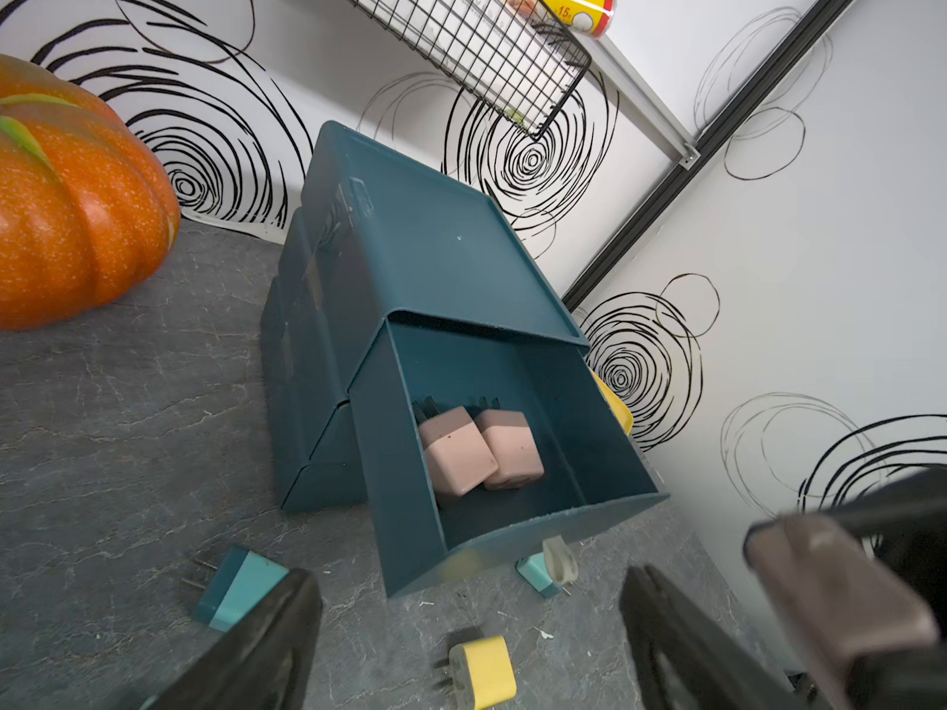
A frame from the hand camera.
axial distance tip to the dusty pink plug near (x=503, y=426) = 6 in
sensor-to-teal plug near (x=246, y=577) distance = 11 in
the teal plug near (x=246, y=577) horizontal offset from tool tip = left 6 in
